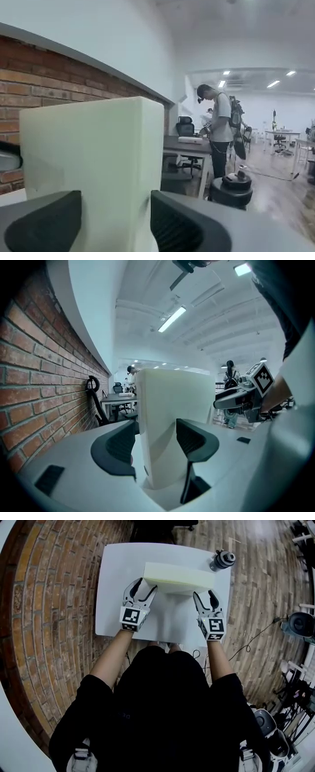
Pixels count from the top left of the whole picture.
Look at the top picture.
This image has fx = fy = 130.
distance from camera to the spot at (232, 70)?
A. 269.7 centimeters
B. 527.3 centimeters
A. 269.7 centimeters
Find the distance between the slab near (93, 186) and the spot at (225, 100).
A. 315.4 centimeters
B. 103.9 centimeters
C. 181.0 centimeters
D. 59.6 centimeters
C. 181.0 centimeters
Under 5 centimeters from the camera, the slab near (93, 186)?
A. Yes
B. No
B. No
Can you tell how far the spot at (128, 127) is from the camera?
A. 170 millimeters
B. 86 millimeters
B. 86 millimeters
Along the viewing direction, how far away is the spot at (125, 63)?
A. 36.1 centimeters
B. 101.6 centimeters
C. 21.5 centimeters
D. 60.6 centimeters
B. 101.6 centimeters
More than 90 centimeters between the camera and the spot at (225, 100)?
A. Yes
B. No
A. Yes
